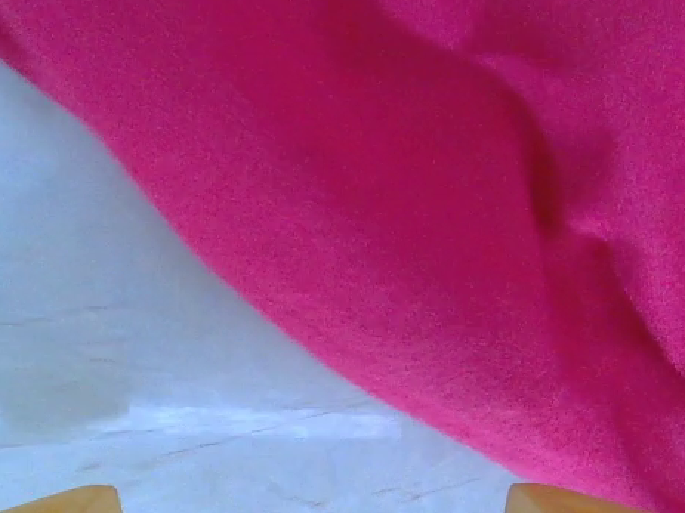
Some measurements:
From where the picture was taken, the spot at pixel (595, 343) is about 12.6 centimeters away.
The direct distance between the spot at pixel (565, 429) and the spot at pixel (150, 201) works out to 9.5 centimeters.
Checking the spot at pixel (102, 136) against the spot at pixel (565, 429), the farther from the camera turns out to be the spot at pixel (565, 429).
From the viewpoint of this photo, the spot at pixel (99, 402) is 10.3 centimeters away.
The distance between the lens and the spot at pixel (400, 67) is 10.3 centimeters.
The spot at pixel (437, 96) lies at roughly 10.6 centimeters from the camera.
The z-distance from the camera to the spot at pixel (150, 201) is 9.6 centimeters.
